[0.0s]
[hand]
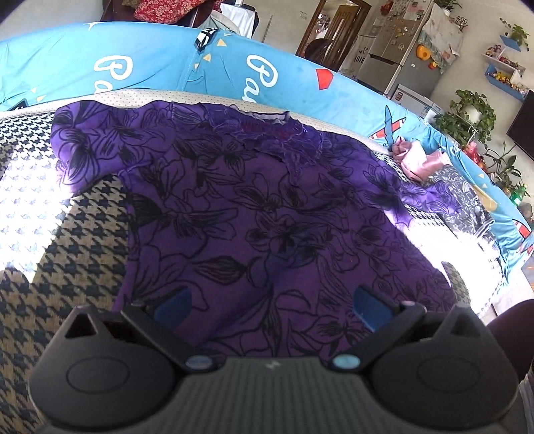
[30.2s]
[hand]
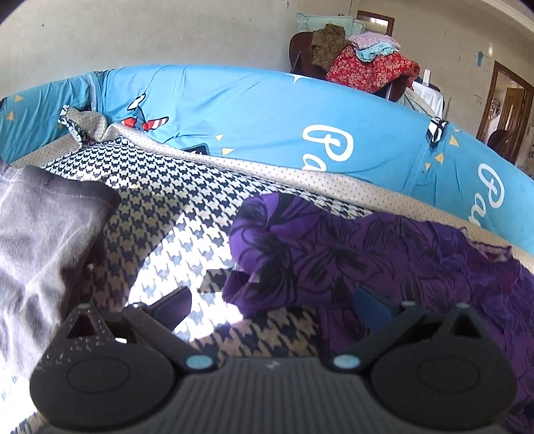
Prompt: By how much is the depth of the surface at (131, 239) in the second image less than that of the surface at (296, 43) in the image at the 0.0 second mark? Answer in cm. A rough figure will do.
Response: 292 centimetres

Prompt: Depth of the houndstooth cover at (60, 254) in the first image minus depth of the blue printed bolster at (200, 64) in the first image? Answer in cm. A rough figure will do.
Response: -24 centimetres

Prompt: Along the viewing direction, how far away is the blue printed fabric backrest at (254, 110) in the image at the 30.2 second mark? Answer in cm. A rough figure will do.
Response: 38 centimetres

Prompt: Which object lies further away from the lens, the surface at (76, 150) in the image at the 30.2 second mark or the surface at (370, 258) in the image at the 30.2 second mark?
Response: the surface at (76, 150) in the image at the 30.2 second mark

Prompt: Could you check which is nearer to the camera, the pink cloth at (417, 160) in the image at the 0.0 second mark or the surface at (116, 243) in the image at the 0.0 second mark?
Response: the surface at (116, 243) in the image at the 0.0 second mark

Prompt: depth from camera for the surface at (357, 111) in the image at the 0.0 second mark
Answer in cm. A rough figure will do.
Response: 62 centimetres

